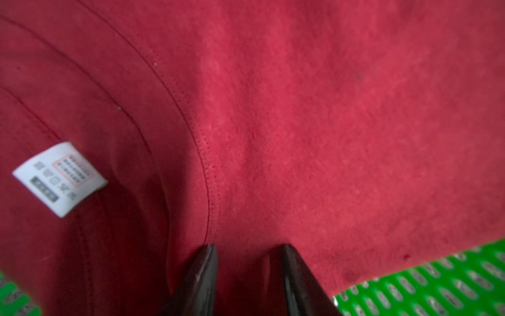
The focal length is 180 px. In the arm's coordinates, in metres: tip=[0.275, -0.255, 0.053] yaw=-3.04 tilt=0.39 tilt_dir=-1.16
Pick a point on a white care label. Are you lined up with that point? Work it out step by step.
White care label: pixel (60, 179)
Going straight down, the gripper lands at: (249, 254)
Offset right in the image ≈ -0.085 m
Offset up in the image ≈ 0.040 m
Image right, in the arm's axes = (cos(yaw), sin(yaw)) = (cos(-3.04), sin(-3.04)) = (-0.995, -0.101)
Image up, in the arm's axes = (-sin(yaw), cos(yaw)) = (0.101, -0.995)
Move = offset right * image right + offset up * image up = -0.085 * (-0.995, -0.101) + 0.040 * (0.101, -0.995) = (0.089, -0.031) m
New position = tip + move = (0.275, -0.255) + (0.089, -0.031) = (0.364, -0.286) m
Length of the move = sqrt(0.089^2 + (-0.031)^2) = 0.094 m
Lined up (within 0.02 m)? 0.094 >= 0.02, so no
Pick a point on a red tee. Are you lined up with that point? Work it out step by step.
Red tee: pixel (327, 123)
Going straight down, the gripper lands at: (249, 254)
Offset right in the image ≈ 0.038 m
Offset up in the image ≈ 0.065 m
Image right, in the arm's axes = (cos(yaw), sin(yaw)) = (cos(-3.04), sin(-3.04)) = (-0.995, -0.101)
Image up, in the arm's axes = (-sin(yaw), cos(yaw)) = (0.101, -0.995)
Move = offset right * image right + offset up * image up = 0.038 * (-0.995, -0.101) + 0.065 * (0.101, -0.995) = (-0.031, -0.069) m
New position = tip + move = (0.275, -0.255) + (-0.031, -0.069) = (0.244, -0.324) m
Length of the move = sqrt((-0.031)^2 + (-0.069)^2) = 0.076 m
Lined up (within 0.02 m)? 0.076 >= 0.02, so no
